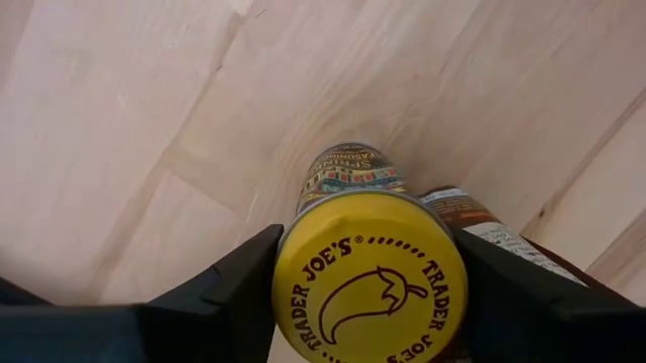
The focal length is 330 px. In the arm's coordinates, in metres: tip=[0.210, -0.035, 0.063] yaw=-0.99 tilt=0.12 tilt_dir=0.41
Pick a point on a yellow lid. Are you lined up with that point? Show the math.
Yellow lid: at (368, 290)
Spot straight below the gripper: (355, 241)
Gap right in the image ~ -0.001 m
Gap up in the image ~ 0.003 m
Image right, in the arm's axes = (cos(yaw), sin(yaw)) = (cos(-0.99), sin(-0.99)) = (0.549, -0.836)
Image up, in the arm's axes = (-sin(yaw), cos(yaw)) = (0.836, 0.549)
Move = gap right * image right + gap up * image up = -0.001 * (0.549, -0.836) + 0.003 * (0.836, 0.549) = (0.002, 0.002) m
New position = tip + move = (0.210, -0.035) + (0.002, 0.002) = (0.212, -0.033) m
Length of the move = sqrt(0.002**2 + 0.002**2) = 0.003 m
Lined up (within 0.02 m)? 0.003 < 0.02, so yes
